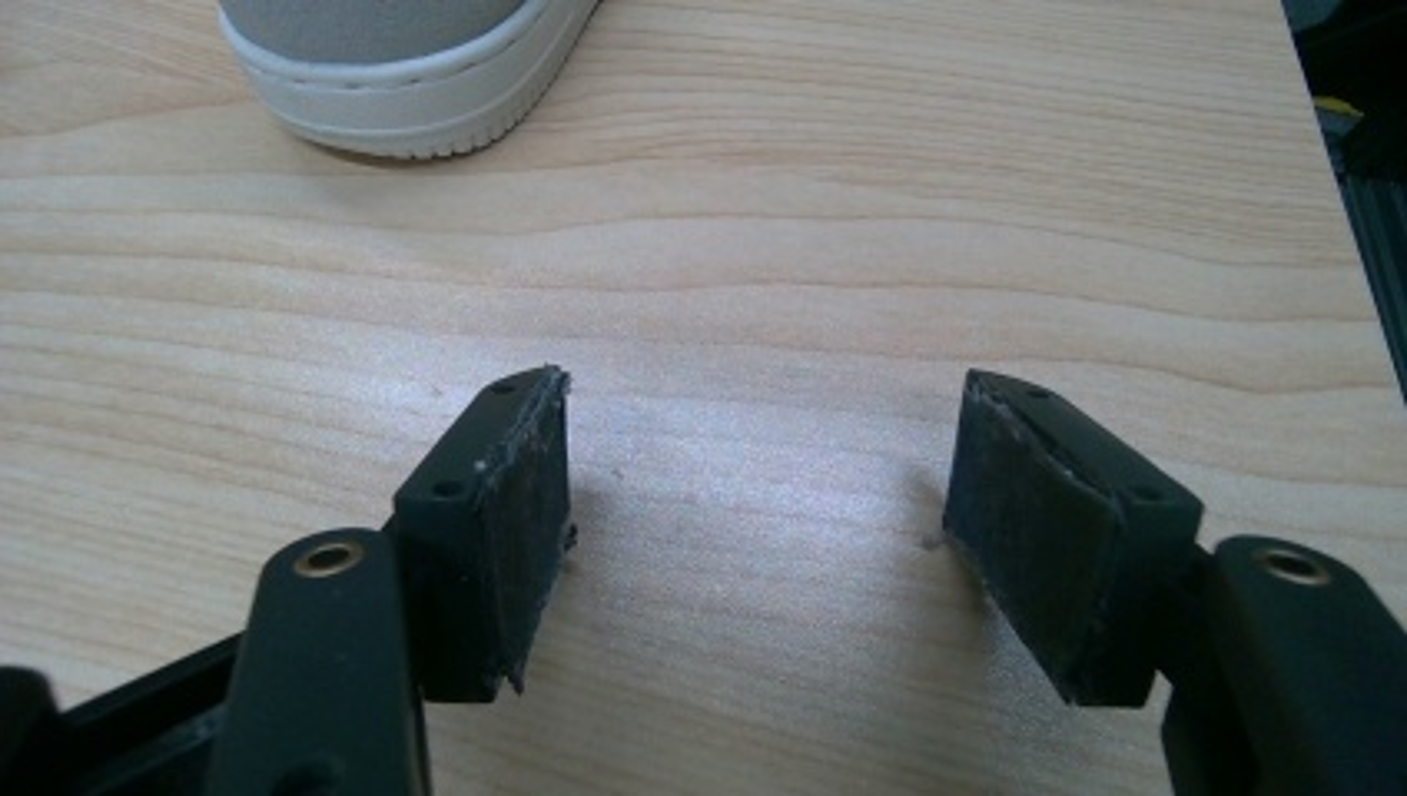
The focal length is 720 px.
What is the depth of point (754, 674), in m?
0.096
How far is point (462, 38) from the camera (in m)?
0.124
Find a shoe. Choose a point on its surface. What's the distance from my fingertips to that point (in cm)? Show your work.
Where the fingertips would meet: at (759, 439), depth: about 11.2 cm
Shoe: at (396, 77), depth: about 12.3 cm
Ahead = object depth - fingertip depth = 12.3 - 11.2 = 1.1 cm
Right of the fingertips: about -6.1 cm
Down from the fingertips: about -6.1 cm
Distance = sqrt(ahead^2 + right^2 + down^2) = sqrt(1.1^2 + (-6.1)^2 + (-6.1)^2) = 8.7 cm
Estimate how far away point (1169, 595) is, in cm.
6.4
